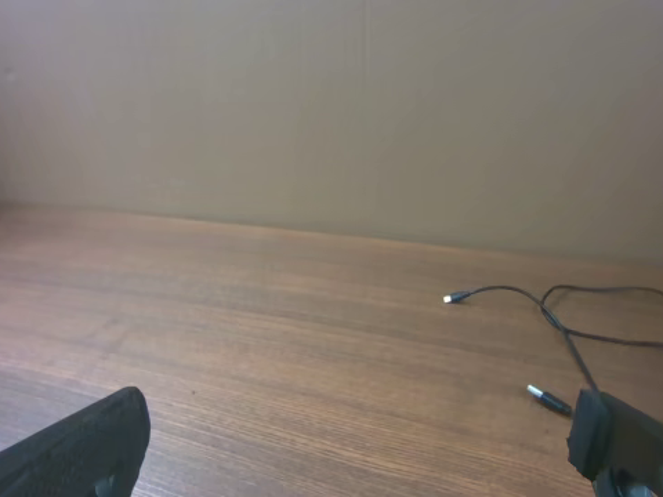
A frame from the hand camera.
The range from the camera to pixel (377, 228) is 26.5 inches.
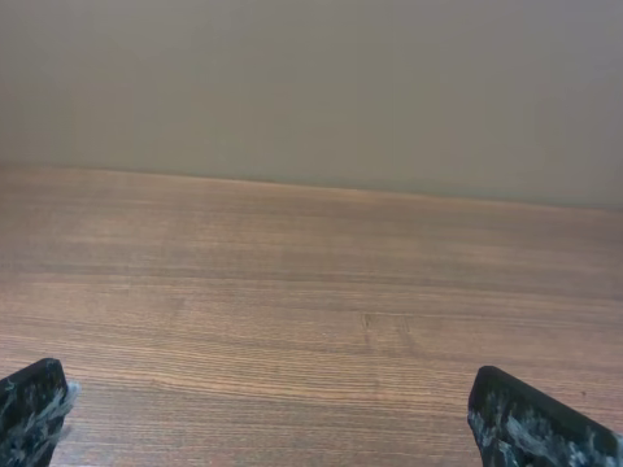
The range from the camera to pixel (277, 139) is 23.8 inches.
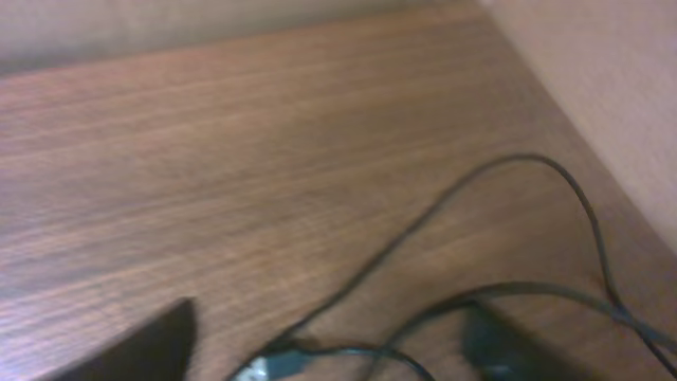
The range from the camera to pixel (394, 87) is 9.4 inches.
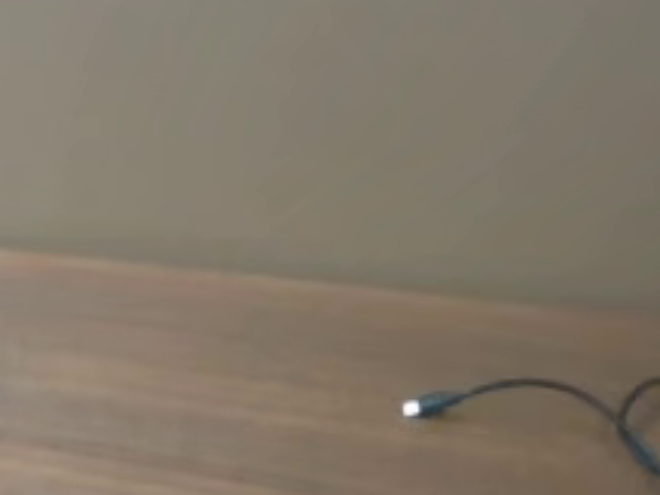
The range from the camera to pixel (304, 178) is 25.5 inches.
